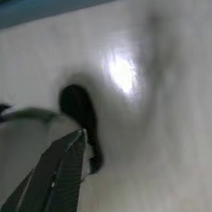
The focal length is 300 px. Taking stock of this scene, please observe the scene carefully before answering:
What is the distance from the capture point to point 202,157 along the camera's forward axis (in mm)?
625

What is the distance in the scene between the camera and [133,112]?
0.634 metres

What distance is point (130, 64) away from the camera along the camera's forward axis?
0.613 metres

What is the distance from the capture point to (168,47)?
1.960 feet

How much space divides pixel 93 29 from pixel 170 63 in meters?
0.172

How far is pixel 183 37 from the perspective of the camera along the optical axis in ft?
1.929

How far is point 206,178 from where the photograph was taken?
63.0 cm

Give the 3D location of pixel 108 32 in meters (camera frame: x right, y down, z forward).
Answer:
(0.006, -0.150, 0.610)

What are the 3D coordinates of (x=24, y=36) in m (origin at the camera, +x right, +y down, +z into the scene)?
(-0.164, -0.143, 0.632)

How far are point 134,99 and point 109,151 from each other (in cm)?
12.4

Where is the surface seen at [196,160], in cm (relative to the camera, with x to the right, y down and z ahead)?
(19.7, 11.8, 62.7)

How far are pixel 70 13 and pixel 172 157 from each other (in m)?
0.367

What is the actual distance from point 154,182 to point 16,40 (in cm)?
41.8

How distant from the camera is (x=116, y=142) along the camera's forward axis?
25.12 inches

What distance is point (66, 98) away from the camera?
0.614 metres

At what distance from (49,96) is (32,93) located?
34mm

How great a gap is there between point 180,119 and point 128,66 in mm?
156

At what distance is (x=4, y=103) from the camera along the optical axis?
2.084 ft
